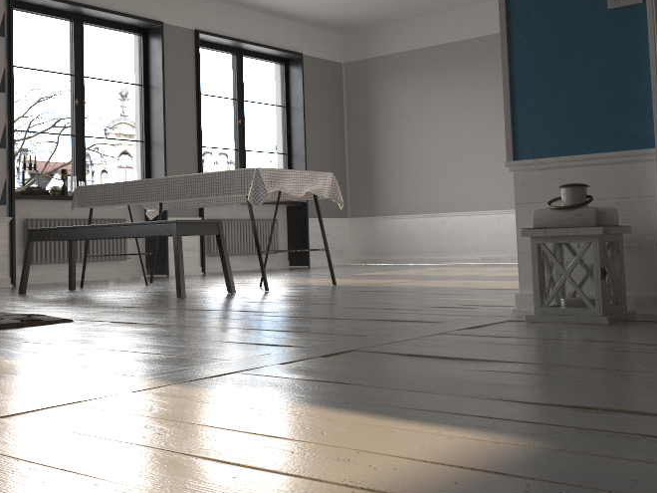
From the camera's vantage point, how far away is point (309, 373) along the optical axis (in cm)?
203

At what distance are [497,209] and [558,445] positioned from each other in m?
9.04

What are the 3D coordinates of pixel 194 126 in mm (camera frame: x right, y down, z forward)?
(-1425, -1271, 9250)

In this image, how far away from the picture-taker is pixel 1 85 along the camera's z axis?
24.3 feet

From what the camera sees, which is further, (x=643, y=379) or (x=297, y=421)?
(x=643, y=379)

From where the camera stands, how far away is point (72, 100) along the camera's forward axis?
826 centimetres

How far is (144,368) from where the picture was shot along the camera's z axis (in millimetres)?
2205

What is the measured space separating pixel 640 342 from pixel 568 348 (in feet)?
0.72

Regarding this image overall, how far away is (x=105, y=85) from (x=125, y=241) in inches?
1582

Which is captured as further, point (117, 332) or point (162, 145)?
point (162, 145)

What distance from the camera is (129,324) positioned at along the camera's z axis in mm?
3484

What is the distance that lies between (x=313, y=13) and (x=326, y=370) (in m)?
8.73

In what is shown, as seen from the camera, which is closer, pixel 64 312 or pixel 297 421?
pixel 297 421

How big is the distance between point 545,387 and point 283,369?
2.04ft

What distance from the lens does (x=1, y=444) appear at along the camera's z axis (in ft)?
4.49

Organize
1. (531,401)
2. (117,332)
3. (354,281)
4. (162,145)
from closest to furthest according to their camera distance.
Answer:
(531,401)
(117,332)
(354,281)
(162,145)

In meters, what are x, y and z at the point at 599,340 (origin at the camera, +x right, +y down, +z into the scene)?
(0.76, 0.26, 2.56)

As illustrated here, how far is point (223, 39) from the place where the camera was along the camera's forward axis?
378 inches

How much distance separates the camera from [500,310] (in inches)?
146

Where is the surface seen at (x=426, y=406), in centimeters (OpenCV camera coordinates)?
(17, 29, 163)

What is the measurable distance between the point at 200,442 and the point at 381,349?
117cm

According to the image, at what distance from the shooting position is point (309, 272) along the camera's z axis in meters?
8.89

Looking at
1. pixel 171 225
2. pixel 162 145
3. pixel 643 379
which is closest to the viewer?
pixel 643 379
